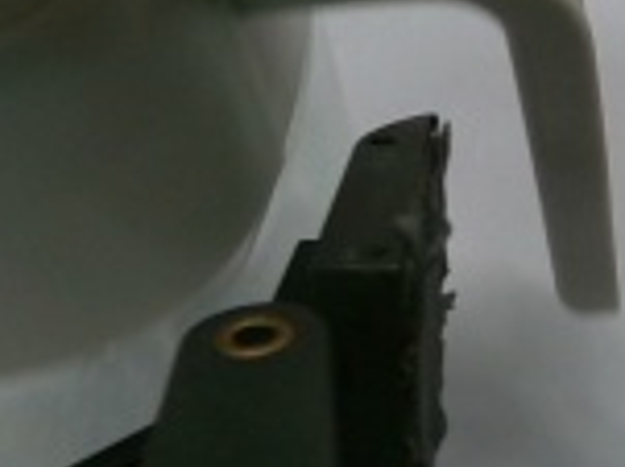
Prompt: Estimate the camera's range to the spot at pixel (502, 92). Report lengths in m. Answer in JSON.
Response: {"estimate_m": 0.189}

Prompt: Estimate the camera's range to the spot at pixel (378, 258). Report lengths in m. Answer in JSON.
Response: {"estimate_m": 0.078}

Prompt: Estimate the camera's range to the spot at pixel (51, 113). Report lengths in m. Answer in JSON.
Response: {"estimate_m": 0.073}

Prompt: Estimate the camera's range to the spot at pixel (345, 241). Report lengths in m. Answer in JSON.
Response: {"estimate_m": 0.081}

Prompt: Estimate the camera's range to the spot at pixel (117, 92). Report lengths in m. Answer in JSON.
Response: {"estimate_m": 0.075}

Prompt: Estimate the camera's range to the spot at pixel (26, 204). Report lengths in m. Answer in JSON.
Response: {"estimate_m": 0.077}

